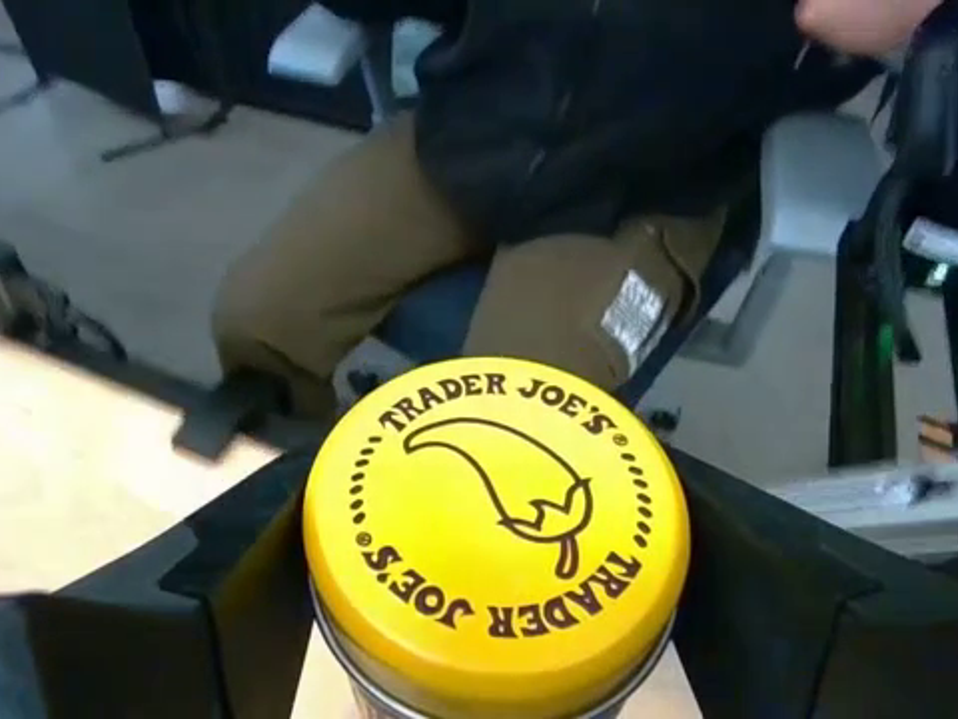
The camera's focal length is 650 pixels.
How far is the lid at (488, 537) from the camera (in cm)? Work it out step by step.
Actual span ≈ 4.4 cm
Opposite edges: (306, 537), (687, 537)
Apparent span = 687 − 306 = 381 px
Depth = focal length × actual span ÷ apparent span = 650 × 4.4 ÷ 381 = 7.5 cm
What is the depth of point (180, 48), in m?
2.190
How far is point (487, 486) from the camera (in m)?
0.079
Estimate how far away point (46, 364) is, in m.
0.337
